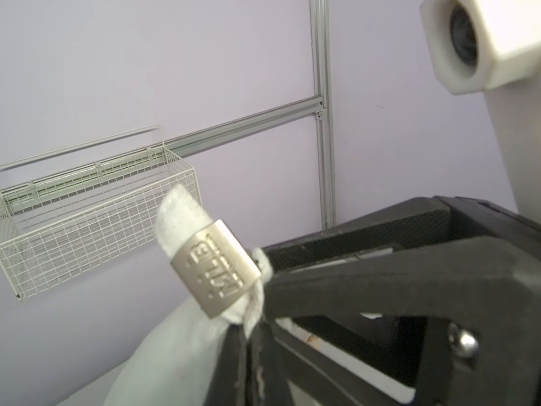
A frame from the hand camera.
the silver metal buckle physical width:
2 centimeters
